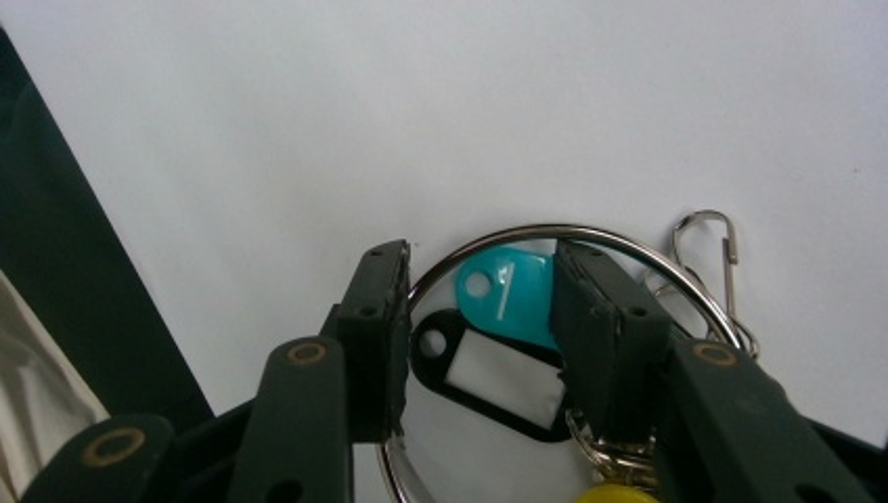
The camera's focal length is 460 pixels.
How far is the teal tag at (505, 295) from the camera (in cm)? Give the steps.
Actual span ≈ 2.3 cm
Endpoints: (505, 246), (505, 338)
Span in the image = 338 − 246 = 92 px
Depth = focal length × actual span ÷ span in the image = 460 × 2.3 ÷ 92 = 11.5 cm
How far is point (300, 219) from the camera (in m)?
0.127
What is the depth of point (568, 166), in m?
0.117
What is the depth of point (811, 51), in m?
0.110
